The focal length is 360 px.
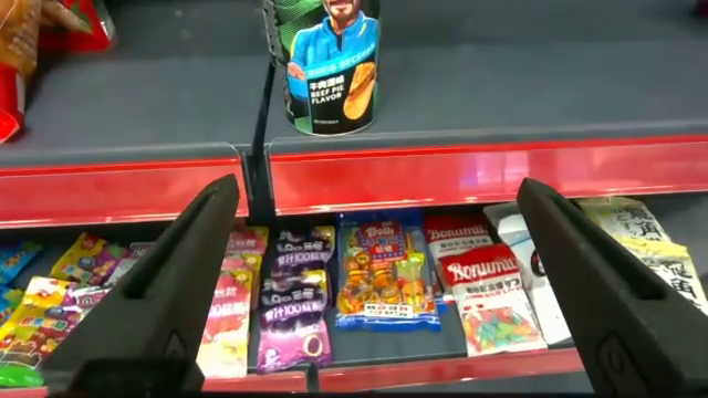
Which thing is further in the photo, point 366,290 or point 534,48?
point 366,290

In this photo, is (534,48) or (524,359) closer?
(534,48)

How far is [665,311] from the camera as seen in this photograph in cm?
7.4

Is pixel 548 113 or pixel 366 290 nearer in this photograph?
pixel 548 113

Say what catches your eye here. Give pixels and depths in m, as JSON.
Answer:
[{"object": "green-black can", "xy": [331, 66], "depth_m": 0.208}]

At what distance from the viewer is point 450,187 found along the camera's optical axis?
243 mm

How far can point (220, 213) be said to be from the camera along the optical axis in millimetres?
110

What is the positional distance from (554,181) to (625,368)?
194mm

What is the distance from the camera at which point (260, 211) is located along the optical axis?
252 millimetres

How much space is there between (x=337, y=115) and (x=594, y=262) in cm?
17.2

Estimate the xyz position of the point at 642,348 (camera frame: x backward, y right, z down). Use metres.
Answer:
(-0.072, 0.057, 0.028)

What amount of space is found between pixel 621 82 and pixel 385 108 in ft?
0.640

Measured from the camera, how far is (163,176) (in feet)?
0.776

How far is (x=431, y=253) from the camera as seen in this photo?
2.120ft

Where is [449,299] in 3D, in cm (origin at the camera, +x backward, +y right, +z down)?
(-59.3, 15.9, 15.1)

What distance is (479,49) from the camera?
0.331m

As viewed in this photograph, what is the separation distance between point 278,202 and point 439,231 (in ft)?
1.627

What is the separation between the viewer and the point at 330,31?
0.642 feet
